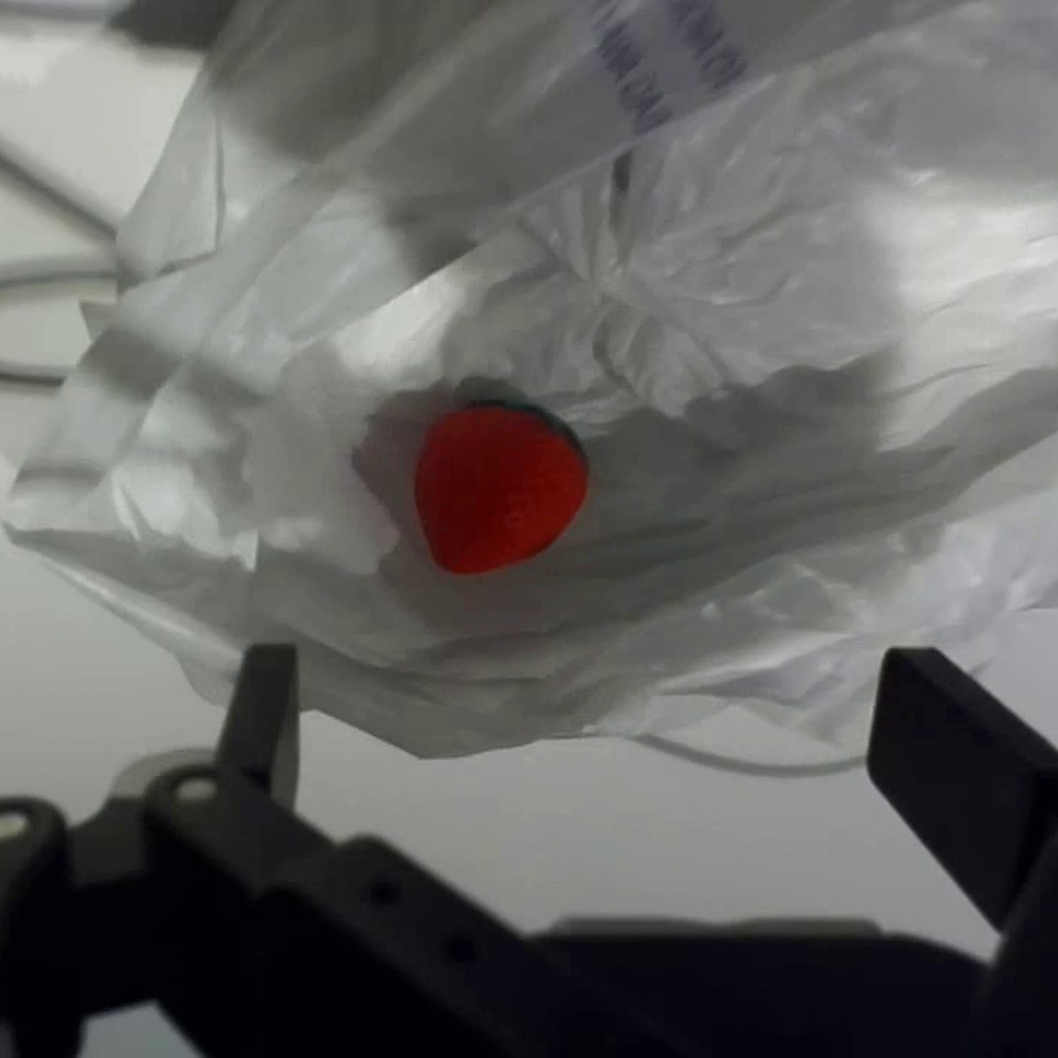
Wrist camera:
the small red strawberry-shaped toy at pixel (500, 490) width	5 centimetres
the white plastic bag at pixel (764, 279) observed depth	27 centimetres
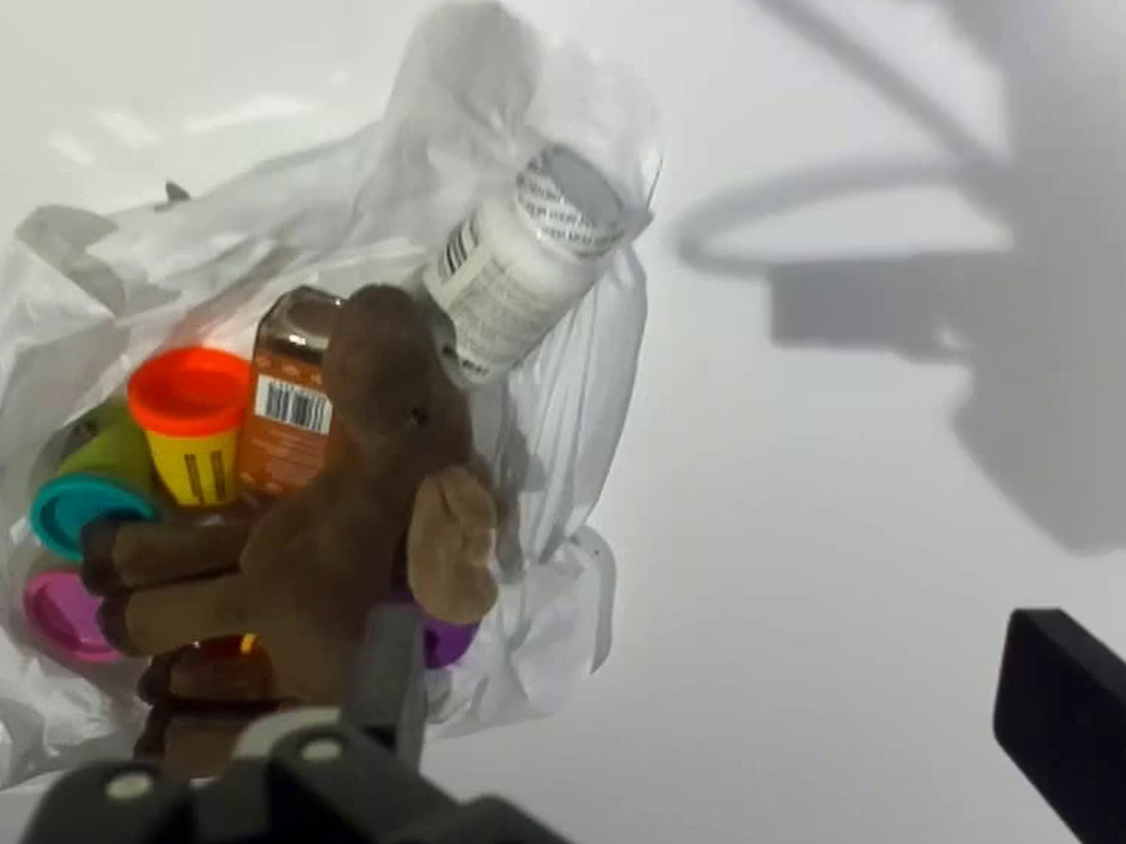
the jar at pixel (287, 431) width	3 centimetres
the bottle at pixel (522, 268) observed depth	38 centimetres
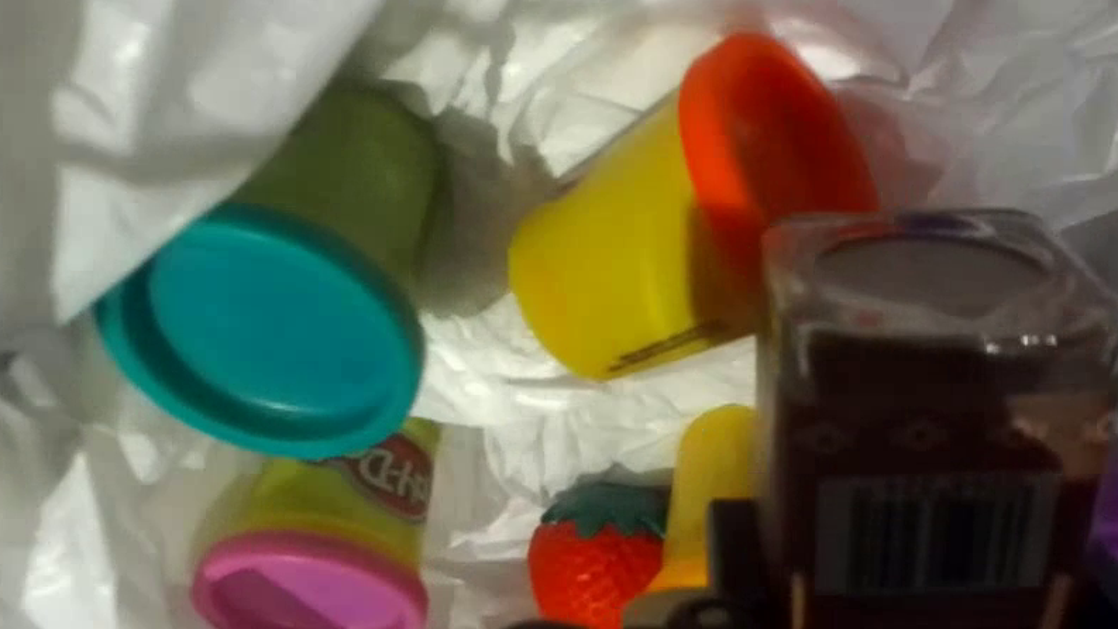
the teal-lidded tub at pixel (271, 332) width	4 centimetres
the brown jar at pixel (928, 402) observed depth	12 centimetres
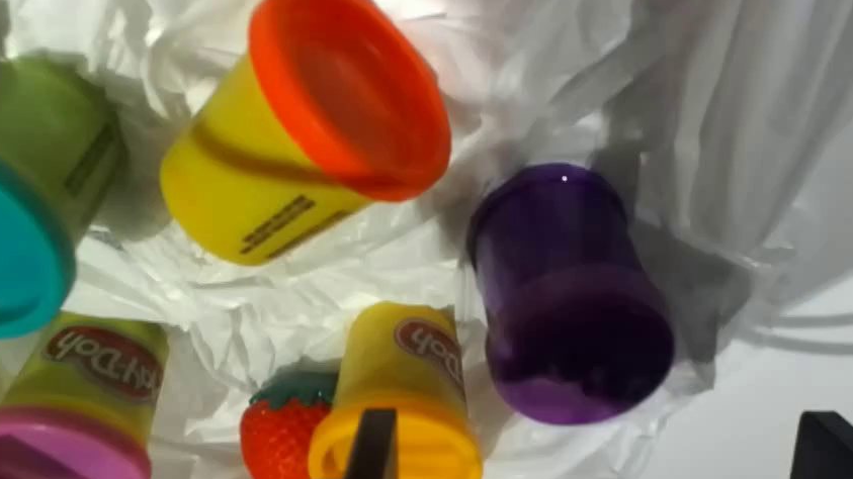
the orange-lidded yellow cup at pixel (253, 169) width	5 centimetres
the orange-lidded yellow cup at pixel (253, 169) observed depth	15 centimetres
